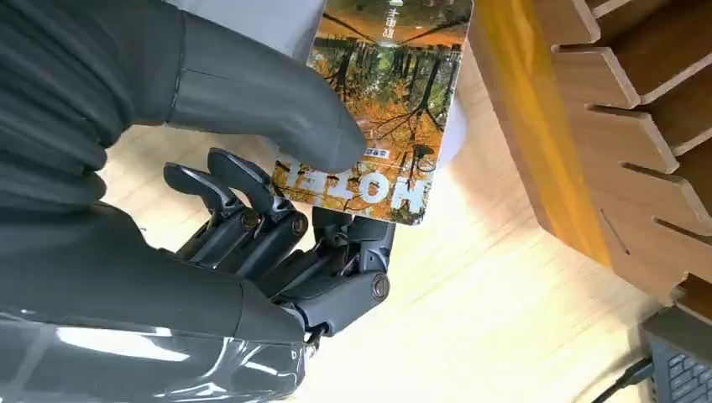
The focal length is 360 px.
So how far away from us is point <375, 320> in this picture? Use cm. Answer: 29.2cm
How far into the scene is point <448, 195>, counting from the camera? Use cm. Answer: 27.1cm
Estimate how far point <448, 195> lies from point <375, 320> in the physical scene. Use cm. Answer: 11.5cm
